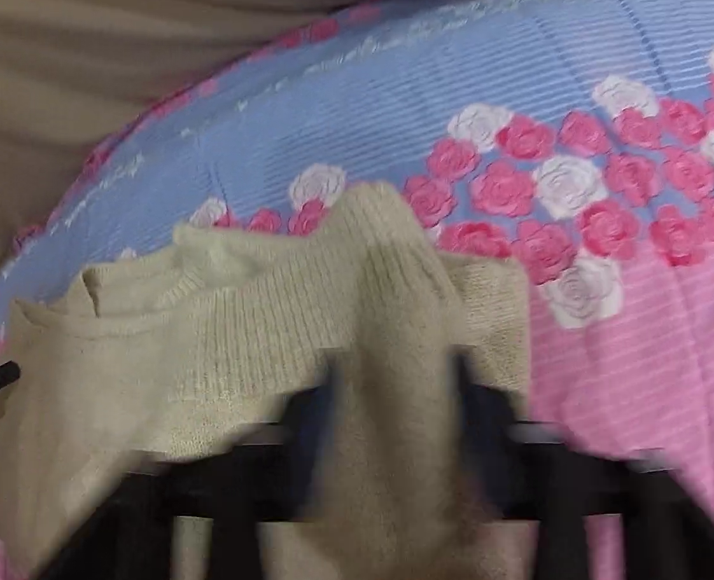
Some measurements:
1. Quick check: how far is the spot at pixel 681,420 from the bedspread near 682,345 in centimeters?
3.1
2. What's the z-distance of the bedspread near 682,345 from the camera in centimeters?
11.5
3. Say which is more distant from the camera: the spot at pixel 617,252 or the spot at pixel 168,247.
spot at pixel 168,247
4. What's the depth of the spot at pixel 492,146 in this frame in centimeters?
18.8
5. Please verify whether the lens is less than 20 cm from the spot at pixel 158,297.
nope
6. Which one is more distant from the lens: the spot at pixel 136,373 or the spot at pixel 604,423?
spot at pixel 136,373
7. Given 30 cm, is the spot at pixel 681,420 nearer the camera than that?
yep
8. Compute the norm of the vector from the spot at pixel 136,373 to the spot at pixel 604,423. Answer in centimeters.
25.2
